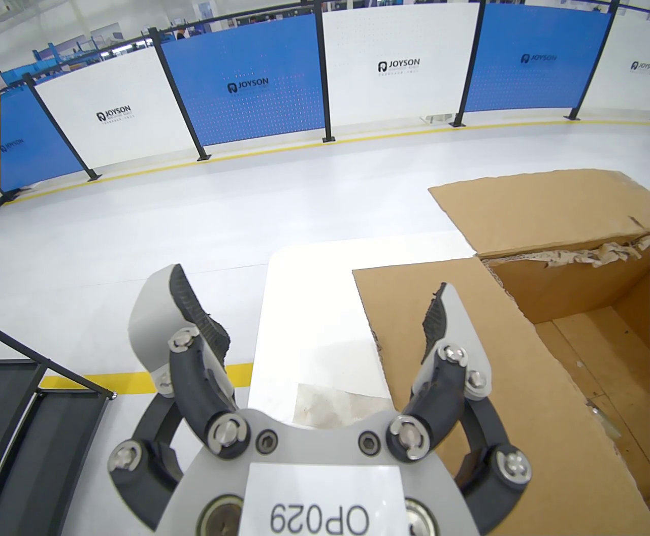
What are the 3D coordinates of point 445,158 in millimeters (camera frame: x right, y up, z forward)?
(1168, 1035, 2129)

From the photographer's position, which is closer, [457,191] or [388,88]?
[457,191]

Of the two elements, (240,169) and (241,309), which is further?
(240,169)

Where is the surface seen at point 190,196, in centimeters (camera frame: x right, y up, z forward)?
(-107.3, 67.0, 207.1)

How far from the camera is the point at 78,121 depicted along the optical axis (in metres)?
2.33

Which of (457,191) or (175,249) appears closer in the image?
(457,191)

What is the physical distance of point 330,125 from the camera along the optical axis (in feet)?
8.35

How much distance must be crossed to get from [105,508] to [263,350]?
1.01 m

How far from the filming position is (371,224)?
158.4cm

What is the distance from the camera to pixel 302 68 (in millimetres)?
2199

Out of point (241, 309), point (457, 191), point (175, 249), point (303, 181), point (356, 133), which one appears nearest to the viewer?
point (457, 191)

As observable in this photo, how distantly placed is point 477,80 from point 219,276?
10.111ft

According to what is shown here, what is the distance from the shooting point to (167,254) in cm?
156.2

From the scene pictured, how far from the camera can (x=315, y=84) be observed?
7.517 ft

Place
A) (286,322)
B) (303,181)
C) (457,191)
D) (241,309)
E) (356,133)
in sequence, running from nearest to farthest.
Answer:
(457,191), (286,322), (241,309), (303,181), (356,133)

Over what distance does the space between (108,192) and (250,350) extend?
2.50 m

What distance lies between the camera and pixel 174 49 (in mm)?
2027

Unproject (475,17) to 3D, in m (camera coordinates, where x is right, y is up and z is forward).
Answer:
(1.440, 2.310, 1.939)

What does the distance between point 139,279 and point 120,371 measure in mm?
578

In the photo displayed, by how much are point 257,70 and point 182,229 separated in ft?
5.54

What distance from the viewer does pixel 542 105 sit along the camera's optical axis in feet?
8.05

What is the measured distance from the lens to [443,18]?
1948 mm

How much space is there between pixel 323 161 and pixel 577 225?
2.31 metres
